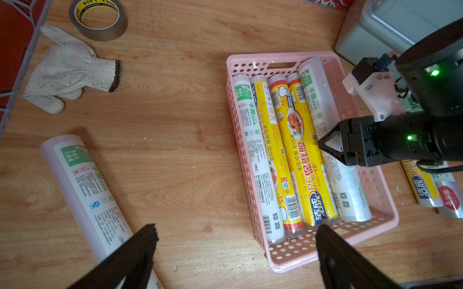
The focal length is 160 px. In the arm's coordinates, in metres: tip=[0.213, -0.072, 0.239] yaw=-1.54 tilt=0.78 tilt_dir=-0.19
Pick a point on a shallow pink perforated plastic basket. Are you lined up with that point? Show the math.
Shallow pink perforated plastic basket: at (293, 253)
Going straight down, the gripper lands at: (207, 204)
Error right in the picture: about 0.127 m
Error up in the picture: about -0.065 m
Picture right, in the arm's axes = (cos(yaw), sin(yaw)) = (cos(-1.54), sin(-1.54)) = (0.031, -1.000)
Picture up, in the arm's axes = (-sin(yaw), cos(yaw)) = (1.000, 0.031)
Move = error right * picture right + error up * picture up = 0.127 * (0.031, -1.000) + (-0.065) * (1.000, 0.031) = (-0.061, -0.129) m
New position = tip + move = (0.213, -0.072) + (-0.061, -0.129) = (0.152, -0.201) m
Length of the move = sqrt((-0.061)^2 + (-0.129)^2) = 0.143 m
Lined up (within 0.02 m)? 0.143 >= 0.02, so no
